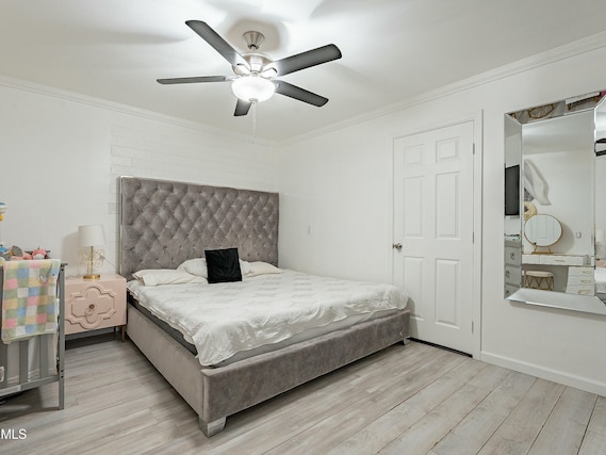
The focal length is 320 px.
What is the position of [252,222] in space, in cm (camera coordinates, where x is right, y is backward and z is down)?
(-74, -456, -8)

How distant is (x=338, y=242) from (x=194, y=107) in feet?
7.76

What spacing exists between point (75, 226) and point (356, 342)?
305 cm

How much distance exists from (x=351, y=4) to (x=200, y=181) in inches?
113

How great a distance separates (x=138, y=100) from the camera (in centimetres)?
337

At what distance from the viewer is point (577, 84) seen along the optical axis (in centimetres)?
244

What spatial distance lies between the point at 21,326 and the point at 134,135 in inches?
98.3

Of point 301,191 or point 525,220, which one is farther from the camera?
point 301,191

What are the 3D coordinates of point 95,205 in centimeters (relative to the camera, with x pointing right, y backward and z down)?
(-227, -336, -24)

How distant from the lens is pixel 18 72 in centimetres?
274

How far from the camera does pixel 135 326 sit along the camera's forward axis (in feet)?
9.48

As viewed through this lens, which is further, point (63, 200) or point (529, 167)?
point (63, 200)

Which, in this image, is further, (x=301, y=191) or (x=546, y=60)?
(x=301, y=191)

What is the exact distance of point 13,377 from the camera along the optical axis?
179 cm

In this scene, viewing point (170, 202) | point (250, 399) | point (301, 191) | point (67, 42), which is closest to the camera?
point (250, 399)

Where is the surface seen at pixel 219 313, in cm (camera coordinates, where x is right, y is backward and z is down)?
(-55, -207, 57)

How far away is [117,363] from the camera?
2661mm

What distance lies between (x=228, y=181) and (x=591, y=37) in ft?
12.5

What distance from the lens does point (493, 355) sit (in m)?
2.80

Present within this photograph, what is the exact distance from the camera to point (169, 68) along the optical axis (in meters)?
2.68

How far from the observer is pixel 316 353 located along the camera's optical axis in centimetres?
232

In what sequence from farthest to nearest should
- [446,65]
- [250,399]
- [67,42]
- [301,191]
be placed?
[301,191] > [446,65] > [67,42] > [250,399]

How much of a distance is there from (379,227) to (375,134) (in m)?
1.07
